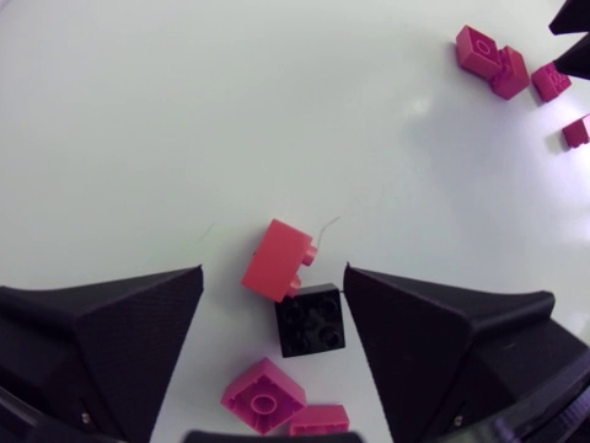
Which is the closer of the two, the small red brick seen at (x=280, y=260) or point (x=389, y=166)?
The small red brick seen at (x=280, y=260), by the look of it.
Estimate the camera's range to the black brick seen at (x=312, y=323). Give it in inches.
It's 4.9 in away.
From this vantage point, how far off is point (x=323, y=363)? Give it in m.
That's 0.143 m.
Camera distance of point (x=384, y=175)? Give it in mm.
The depth is 154 mm.
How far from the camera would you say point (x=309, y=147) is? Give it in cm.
About 15.2 cm.
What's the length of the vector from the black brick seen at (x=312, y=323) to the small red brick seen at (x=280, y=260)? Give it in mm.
roughly 36 mm
